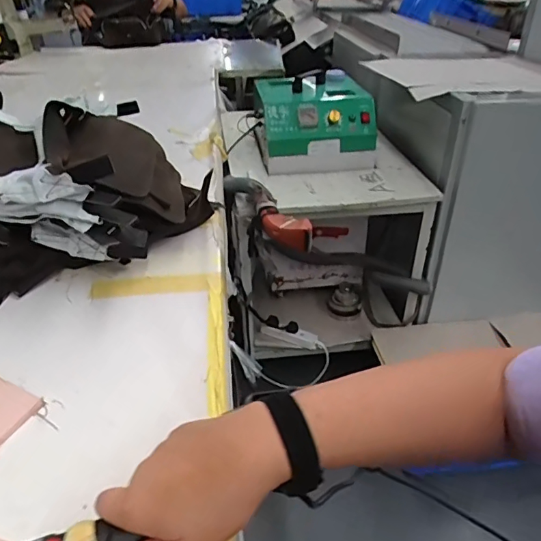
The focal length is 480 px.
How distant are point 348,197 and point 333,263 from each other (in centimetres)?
32.4

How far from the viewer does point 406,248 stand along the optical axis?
59.55 inches

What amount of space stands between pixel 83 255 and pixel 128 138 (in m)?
0.23

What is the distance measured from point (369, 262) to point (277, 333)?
0.34 meters

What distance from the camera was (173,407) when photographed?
481mm

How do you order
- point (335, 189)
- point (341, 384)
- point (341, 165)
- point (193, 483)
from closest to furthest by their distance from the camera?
1. point (193, 483)
2. point (341, 384)
3. point (335, 189)
4. point (341, 165)

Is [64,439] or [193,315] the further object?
[193,315]

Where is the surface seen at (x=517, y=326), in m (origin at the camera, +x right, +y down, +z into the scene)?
(0.718, 0.164, 1.403)

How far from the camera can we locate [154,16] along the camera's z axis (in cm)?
208.5

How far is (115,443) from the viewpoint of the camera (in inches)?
17.63

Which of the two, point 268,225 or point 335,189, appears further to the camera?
point 335,189

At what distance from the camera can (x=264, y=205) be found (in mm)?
1045

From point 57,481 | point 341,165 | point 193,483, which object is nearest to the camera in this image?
point 193,483

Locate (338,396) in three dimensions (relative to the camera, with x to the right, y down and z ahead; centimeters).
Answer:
(4.9, 9.1, 34.7)

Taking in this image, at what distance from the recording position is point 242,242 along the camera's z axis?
1.17 meters

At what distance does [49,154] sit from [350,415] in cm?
59.0

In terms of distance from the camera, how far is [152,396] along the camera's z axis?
497mm

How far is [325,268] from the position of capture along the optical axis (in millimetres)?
1502

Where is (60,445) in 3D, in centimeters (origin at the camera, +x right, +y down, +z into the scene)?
(-19.5, 16.3, 44.8)

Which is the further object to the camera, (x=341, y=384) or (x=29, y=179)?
(x=29, y=179)

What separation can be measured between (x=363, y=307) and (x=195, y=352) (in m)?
1.07

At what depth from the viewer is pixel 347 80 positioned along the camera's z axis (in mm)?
1387

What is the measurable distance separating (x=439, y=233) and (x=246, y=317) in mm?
571
